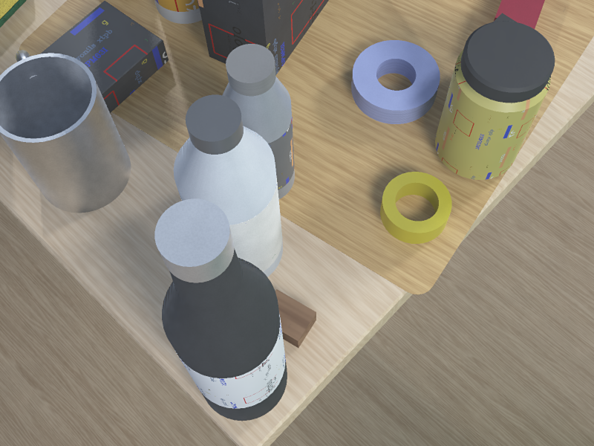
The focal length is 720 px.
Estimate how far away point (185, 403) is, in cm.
140.8
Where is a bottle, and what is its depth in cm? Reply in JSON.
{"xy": [232, 178], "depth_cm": 40.4}
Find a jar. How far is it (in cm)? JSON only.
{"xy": [493, 99], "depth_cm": 46.5}
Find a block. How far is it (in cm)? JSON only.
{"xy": [294, 319], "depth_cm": 49.4}
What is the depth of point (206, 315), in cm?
32.9
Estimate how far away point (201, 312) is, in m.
0.327
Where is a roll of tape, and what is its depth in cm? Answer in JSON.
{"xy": [392, 100], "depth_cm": 56.9}
